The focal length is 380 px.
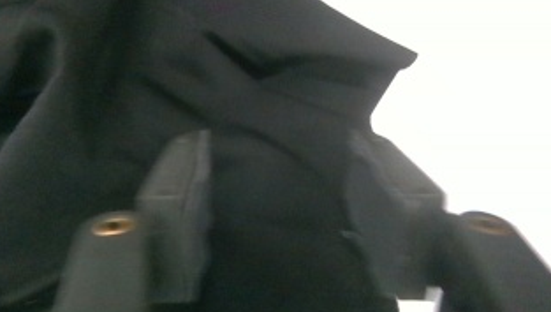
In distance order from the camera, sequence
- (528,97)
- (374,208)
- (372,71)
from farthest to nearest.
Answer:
1. (528,97)
2. (372,71)
3. (374,208)

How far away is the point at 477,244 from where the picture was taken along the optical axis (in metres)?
0.065

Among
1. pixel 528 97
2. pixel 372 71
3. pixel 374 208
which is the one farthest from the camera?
pixel 528 97

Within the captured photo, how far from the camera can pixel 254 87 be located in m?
0.111

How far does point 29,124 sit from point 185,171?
0.139 feet

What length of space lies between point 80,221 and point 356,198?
6.6 cm

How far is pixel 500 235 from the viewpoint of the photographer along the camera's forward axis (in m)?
0.067

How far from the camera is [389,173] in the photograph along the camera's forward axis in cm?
8.1

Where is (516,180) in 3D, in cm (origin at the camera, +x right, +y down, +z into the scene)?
(7.9, 0.8, 13.4)

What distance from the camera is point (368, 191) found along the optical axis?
86 mm

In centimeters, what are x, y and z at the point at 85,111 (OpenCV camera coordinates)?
(-4.9, -1.1, 9.4)

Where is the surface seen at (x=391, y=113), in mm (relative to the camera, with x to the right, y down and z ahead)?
(36, -13, 123)

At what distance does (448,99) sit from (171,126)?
100 millimetres

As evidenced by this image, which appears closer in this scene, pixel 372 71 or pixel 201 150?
pixel 201 150

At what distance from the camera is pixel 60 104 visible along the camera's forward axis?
0.090 metres

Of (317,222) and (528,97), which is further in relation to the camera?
(528,97)

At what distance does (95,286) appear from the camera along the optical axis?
5.5 centimetres

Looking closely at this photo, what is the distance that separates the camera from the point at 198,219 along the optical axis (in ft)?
0.262

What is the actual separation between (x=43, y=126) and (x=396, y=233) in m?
0.082

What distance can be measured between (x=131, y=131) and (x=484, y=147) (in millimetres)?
116

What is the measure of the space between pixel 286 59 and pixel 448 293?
75 millimetres

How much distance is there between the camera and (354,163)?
0.094 meters
